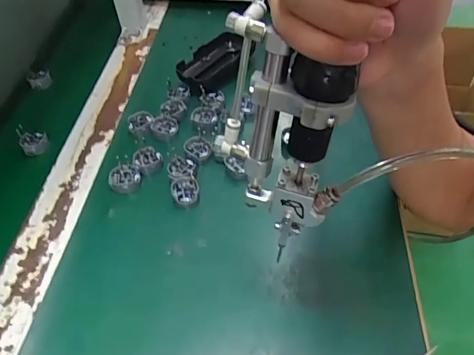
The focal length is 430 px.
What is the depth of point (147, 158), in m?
0.421
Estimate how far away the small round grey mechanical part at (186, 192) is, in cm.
40.0
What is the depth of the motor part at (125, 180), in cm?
41.2
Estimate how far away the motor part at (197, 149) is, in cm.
43.2
